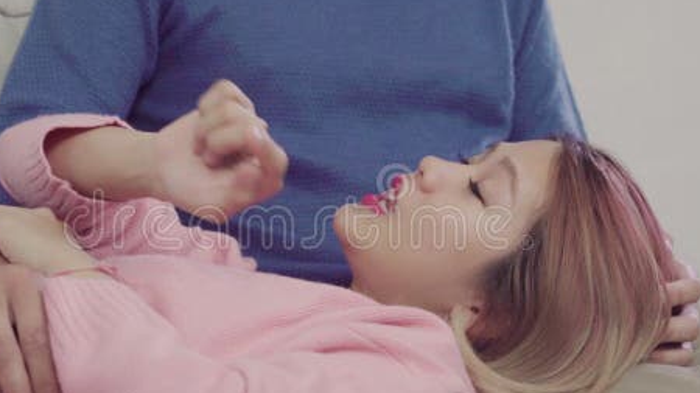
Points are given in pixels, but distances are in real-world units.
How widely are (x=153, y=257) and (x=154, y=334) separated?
0.66 feet

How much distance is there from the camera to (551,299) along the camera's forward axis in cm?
118

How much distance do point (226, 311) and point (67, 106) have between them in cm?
32

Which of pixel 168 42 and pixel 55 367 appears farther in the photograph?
pixel 168 42

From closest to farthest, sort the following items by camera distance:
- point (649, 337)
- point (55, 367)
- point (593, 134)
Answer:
point (55, 367), point (649, 337), point (593, 134)

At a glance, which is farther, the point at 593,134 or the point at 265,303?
the point at 593,134

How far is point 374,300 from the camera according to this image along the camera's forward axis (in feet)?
3.86

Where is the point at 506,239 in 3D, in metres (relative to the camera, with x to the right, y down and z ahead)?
(0.15, 0.04, 1.20)

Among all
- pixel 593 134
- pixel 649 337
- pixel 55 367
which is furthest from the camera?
pixel 593 134

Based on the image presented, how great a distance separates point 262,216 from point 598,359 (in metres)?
0.40

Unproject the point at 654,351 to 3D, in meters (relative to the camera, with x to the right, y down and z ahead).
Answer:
(0.29, 0.15, 1.20)

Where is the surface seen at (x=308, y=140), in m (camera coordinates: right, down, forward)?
(-0.05, -0.06, 1.37)

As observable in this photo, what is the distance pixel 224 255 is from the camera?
4.09 ft

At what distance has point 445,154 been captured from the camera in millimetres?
1433

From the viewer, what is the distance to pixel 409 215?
46.7 inches

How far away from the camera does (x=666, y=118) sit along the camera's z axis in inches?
71.0

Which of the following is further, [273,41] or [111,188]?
[273,41]

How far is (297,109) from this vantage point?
1.37 metres

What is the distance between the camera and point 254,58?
4.45 feet

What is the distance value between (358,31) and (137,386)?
0.63 meters

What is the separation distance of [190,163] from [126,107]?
38 centimetres

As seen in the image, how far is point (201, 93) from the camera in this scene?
1358mm

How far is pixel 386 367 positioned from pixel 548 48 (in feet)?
2.23
